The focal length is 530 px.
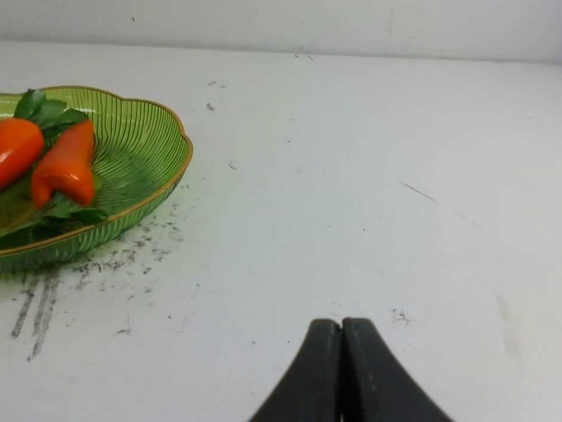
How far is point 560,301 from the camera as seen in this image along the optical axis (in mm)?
338

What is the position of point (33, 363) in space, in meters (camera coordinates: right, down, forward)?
(-0.133, 0.082, 0.299)

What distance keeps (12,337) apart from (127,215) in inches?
3.71

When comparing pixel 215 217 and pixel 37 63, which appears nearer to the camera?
pixel 215 217

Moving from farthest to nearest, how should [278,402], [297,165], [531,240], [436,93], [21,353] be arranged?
[436,93] → [297,165] → [531,240] → [21,353] → [278,402]

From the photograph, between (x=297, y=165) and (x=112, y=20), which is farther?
(x=112, y=20)

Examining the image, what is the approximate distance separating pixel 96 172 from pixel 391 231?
0.817 ft

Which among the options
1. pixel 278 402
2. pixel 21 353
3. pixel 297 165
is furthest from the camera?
pixel 297 165

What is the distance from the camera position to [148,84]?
2.070 ft

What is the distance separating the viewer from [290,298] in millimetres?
340

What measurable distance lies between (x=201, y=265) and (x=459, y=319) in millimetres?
173

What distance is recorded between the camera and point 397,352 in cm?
30.3

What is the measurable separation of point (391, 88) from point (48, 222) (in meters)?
0.437

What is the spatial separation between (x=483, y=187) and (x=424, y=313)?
17.7 cm

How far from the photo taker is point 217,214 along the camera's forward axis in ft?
1.368

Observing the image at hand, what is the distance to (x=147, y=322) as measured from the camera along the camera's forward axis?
1.060 feet

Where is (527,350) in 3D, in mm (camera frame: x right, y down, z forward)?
(146, 83, 304)

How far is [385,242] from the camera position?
0.390 m

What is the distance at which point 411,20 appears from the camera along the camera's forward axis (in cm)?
71.7

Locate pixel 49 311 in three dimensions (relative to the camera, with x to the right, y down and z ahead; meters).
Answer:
(-0.138, 0.060, 0.331)

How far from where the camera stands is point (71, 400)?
27.9cm

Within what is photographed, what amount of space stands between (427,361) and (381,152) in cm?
25.5

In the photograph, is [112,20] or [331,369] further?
[112,20]
